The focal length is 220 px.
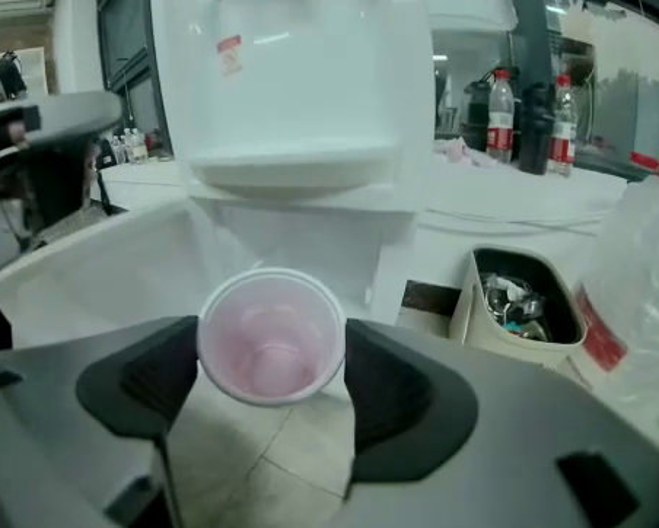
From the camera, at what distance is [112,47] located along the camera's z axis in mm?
624

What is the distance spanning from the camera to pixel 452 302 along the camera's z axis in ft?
1.924

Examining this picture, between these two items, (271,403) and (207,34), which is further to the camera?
(207,34)

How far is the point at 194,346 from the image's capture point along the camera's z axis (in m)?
0.083

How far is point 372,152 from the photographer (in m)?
0.153

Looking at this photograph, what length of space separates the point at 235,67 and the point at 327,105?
115 mm

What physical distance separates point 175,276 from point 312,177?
0.787 feet

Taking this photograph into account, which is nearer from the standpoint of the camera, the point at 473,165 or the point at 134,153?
the point at 473,165

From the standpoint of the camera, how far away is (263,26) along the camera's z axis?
133mm

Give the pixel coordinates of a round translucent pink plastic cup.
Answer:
[268,339]

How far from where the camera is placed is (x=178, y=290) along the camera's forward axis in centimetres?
27.4

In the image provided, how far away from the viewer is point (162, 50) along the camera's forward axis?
0.130m

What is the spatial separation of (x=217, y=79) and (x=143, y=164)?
111.3 cm

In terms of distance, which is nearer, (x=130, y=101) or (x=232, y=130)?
(x=232, y=130)

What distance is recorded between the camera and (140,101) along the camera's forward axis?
968 millimetres

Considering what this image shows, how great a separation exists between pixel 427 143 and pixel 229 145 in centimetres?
21.3

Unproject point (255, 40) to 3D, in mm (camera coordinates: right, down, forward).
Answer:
(-62, -222, 142)

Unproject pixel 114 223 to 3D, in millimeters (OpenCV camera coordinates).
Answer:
(-235, -33, 170)
